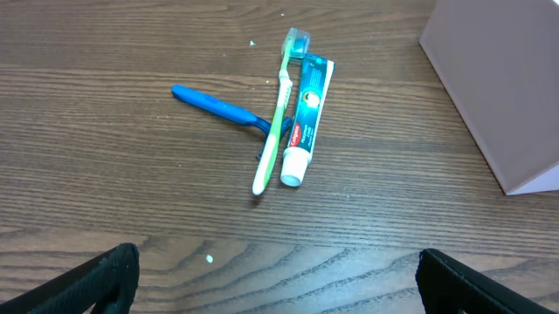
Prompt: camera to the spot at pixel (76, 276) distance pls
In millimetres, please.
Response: 68 millimetres.

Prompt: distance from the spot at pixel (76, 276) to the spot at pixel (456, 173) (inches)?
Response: 9.5 inches.

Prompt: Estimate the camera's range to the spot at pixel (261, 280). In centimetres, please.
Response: 17.8 centimetres.

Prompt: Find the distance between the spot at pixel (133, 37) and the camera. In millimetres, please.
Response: 308 millimetres.

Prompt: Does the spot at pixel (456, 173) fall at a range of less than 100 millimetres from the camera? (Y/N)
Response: N.

